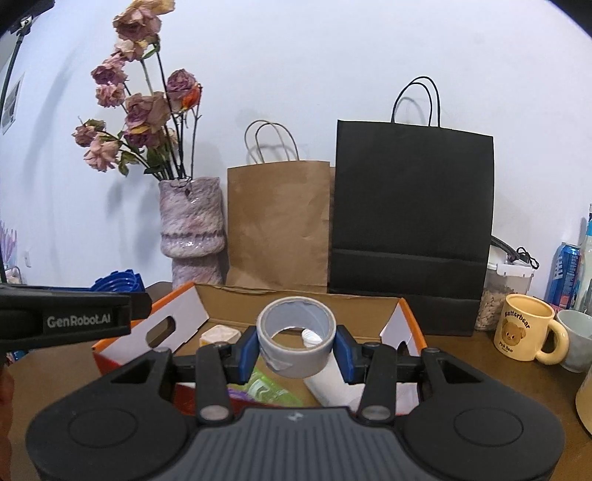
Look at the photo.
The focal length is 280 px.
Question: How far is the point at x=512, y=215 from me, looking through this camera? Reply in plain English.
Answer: The distance from the camera to the point at x=512, y=215 is 433 mm.

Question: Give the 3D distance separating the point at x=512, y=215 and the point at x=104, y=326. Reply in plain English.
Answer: Taking depth into account, the point at x=512, y=215 and the point at x=104, y=326 are 641 mm apart.

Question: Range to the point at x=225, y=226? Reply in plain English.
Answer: The range from the camera to the point at x=225, y=226 is 567 mm.

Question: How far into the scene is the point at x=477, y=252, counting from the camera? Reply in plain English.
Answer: The distance from the camera to the point at x=477, y=252 is 366 mm.

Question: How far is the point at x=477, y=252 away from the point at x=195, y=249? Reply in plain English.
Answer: A string stretched from the point at x=477, y=252 to the point at x=195, y=249 would measure 492 mm.

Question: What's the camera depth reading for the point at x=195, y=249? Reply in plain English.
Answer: As far as I can tell, the point at x=195, y=249 is 493 mm from the camera.

